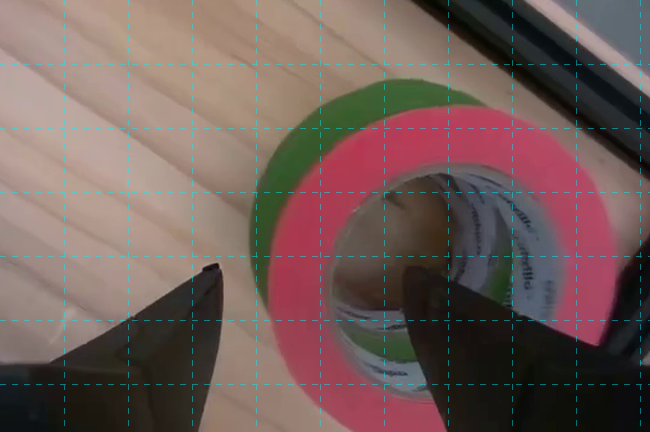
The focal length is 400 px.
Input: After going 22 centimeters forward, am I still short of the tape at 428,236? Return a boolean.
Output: false
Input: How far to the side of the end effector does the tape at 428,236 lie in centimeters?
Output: right 6.6 centimeters
